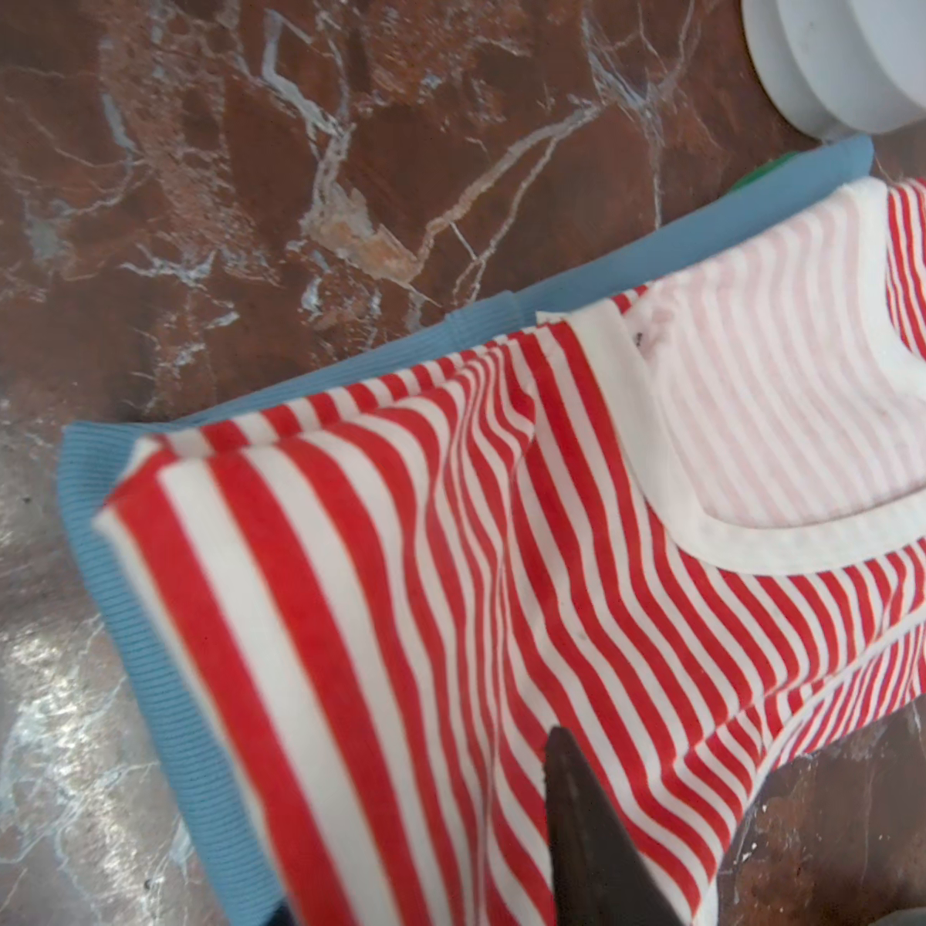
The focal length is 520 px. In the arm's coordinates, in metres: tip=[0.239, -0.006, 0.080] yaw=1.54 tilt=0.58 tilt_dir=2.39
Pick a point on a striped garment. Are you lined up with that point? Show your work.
Striped garment: at (650, 525)
Going straight down, the gripper lands at: (377, 622)
Gap right in the picture: about 0.069 m
Gap up in the picture: about 0.030 m
Picture right, in the arm's axes = (cos(yaw), sin(yaw)) = (cos(1.54), sin(1.54)) = (0.031, 1.000)
Picture up, in the arm's axes = (-sin(yaw), cos(yaw)) = (-1.000, 0.031)
Move = gap right * picture right + gap up * picture up = 0.069 * (0.031, 1.000) + 0.030 * (-1.000, 0.031) = (-0.028, 0.070) m
New position = tip + move = (0.239, -0.006) + (-0.028, 0.070) = (0.211, 0.064) m
Length of the move = sqrt((-0.028)^2 + 0.070^2) = 0.075 m
Lined up (within 0.02 m)? 0.075 >= 0.02, so no
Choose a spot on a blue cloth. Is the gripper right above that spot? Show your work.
Blue cloth: at (784, 190)
Going straight down, the gripper lands at: (377, 622)
Gap right in the picture: about 0.129 m
Gap up in the picture: about 0.131 m
Picture right, in the arm's axes = (cos(yaw), sin(yaw)) = (cos(1.54), sin(1.54)) = (0.031, 1.000)
Picture up, in the arm's axes = (-sin(yaw), cos(yaw)) = (-1.000, 0.031)
Move = gap right * picture right + gap up * picture up = 0.129 * (0.031, 1.000) + 0.131 * (-1.000, 0.031) = (-0.127, 0.133) m
New position = tip + move = (0.239, -0.006) + (-0.127, 0.133) = (0.112, 0.127) m
Length of the move = sqrt((-0.127)^2 + 0.133^2) = 0.184 m
Lined up (within 0.02 m)? 0.184 >= 0.02, so no
